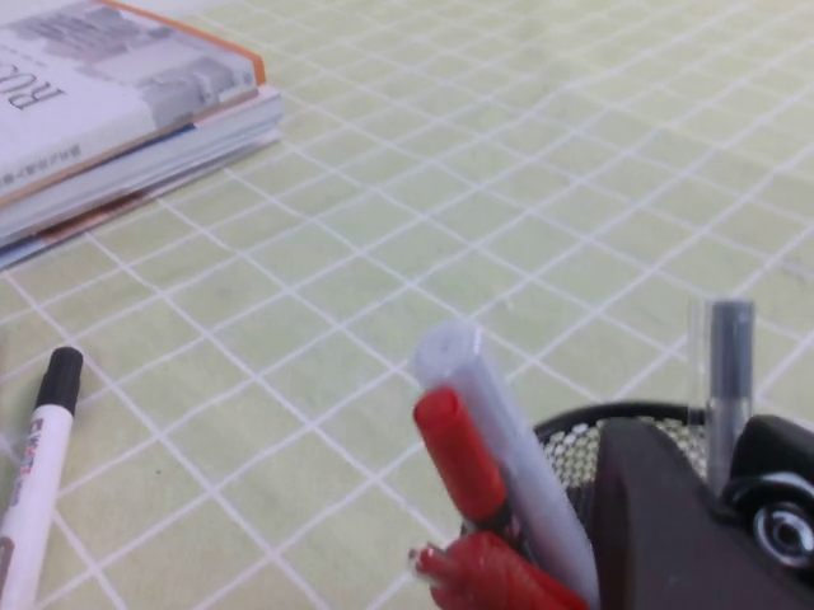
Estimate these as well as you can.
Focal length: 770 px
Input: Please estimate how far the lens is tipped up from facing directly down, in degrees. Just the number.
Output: 51
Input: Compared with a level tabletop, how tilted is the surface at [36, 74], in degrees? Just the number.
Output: 0
